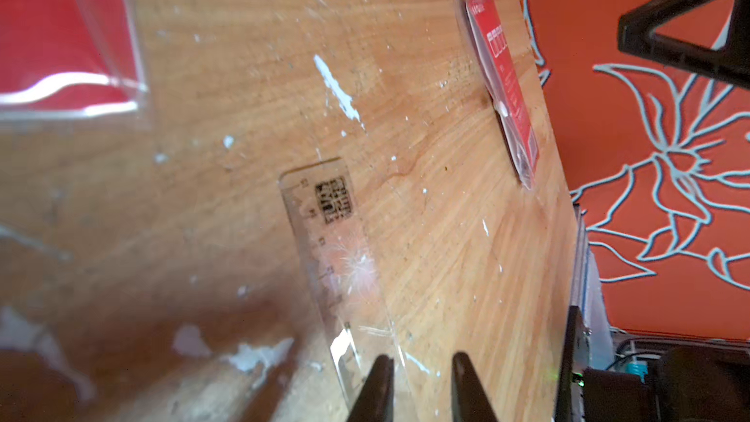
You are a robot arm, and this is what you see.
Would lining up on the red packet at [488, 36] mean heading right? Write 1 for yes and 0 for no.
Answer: 1
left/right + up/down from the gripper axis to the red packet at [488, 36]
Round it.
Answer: Right: 5 cm, up: 7 cm.
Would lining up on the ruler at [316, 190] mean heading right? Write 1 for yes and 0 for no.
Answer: 0
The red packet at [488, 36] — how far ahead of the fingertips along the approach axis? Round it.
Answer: 22 cm.
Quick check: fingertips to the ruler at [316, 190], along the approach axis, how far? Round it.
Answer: 4 cm.
